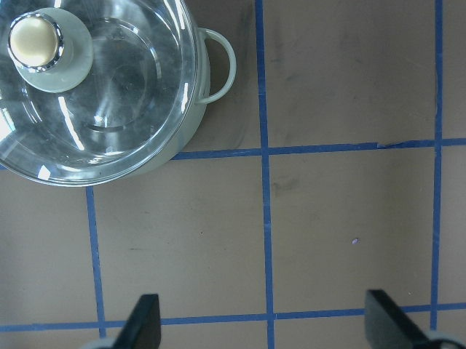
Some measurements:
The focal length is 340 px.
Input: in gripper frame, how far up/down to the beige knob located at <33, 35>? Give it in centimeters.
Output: Move the gripper 15.4 centimeters up.
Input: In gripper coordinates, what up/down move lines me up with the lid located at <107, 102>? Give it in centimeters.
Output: Move 11.9 centimeters up.
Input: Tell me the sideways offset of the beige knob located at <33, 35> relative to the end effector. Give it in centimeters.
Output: My estimate is 16.4 centimeters to the left.
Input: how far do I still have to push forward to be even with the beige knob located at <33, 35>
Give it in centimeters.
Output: 10.7 centimeters.
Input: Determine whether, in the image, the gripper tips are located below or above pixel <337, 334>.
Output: In the image, the gripper tips are above pixel <337, 334>.
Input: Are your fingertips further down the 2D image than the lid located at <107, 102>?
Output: Yes.
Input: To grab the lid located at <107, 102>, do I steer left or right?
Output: left
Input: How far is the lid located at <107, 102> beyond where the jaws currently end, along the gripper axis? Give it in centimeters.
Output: 23.1 centimeters more.
